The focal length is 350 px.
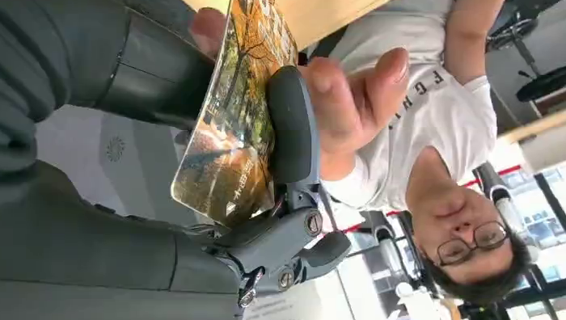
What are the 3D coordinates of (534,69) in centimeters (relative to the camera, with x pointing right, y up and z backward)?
(164.0, 59.0, -228.0)

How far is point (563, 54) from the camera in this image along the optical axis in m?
2.238

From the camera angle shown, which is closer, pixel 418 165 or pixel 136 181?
pixel 418 165

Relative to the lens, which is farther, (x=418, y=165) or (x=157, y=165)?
(x=157, y=165)

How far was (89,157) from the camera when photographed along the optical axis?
2.348 meters

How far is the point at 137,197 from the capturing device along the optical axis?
1164 mm

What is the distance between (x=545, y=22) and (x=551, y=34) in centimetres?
9.0

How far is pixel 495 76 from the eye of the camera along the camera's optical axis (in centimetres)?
236.4

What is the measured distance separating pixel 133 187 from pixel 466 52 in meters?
1.060

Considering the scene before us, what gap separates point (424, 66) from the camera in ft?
2.728

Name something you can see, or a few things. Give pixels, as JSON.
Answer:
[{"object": "card", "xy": [238, 99]}]

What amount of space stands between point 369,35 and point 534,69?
6.819 feet

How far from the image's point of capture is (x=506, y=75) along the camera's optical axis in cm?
234.1

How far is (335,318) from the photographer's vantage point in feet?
15.843

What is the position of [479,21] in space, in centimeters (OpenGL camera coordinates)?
(43.3, 30.7, -77.0)

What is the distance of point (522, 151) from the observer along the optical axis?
226.1 centimetres

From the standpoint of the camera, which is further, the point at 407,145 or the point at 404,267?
the point at 404,267

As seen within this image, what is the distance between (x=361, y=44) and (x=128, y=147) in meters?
0.856
